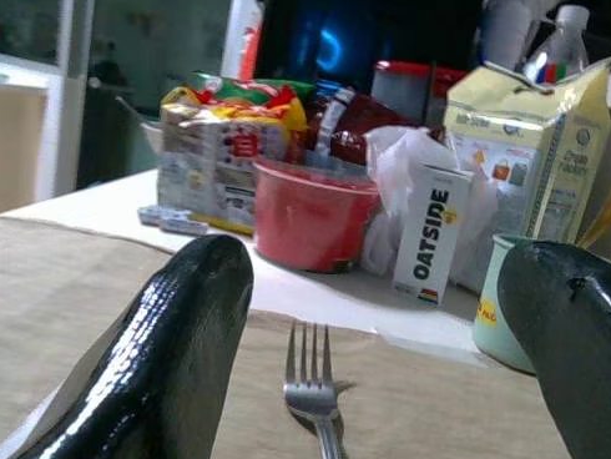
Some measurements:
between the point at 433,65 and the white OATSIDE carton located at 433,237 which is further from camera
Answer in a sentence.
The farther one is the point at 433,65.
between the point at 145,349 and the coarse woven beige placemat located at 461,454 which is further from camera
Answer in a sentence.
The farther one is the coarse woven beige placemat located at 461,454.
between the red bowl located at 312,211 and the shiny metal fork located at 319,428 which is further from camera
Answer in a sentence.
The farther one is the red bowl.
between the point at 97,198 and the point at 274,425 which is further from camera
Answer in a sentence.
The farther one is the point at 97,198.
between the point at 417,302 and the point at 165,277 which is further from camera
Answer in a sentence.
The farther one is the point at 417,302.
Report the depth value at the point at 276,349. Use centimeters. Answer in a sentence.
It's 30.6 cm away.
